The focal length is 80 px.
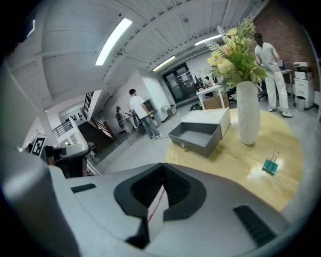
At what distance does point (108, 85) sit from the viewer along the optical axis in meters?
2.645

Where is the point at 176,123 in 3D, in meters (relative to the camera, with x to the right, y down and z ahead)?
(0.505, -0.115, 2.767)

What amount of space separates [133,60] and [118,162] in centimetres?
364.6

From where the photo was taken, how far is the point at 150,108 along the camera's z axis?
339.9 centimetres

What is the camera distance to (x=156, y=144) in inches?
80.70

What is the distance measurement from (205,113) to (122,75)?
3.857m

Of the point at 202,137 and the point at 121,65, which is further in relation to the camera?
the point at 121,65

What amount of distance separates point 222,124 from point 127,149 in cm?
304.0

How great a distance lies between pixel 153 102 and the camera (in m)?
3.316

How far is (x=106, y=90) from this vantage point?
10.585 ft

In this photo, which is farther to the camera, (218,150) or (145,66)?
(145,66)

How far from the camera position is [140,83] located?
3.095 m

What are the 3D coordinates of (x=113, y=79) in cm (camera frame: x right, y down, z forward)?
(-216.1, -206.0, 267.5)

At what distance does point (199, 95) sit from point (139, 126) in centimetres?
316.4

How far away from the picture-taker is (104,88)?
2.538 meters

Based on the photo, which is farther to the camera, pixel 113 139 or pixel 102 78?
pixel 113 139

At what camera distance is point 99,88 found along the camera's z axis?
7.570 feet
